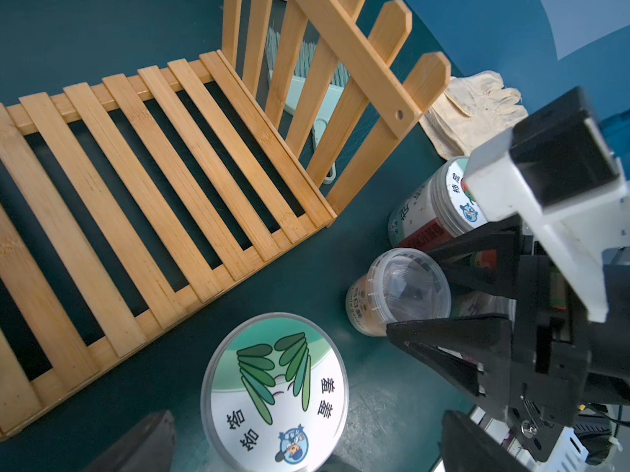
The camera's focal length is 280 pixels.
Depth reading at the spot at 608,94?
16.8 inches
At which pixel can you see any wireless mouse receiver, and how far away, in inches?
No wireless mouse receiver in this image
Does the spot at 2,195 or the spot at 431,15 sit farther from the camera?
The spot at 431,15
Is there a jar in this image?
Yep
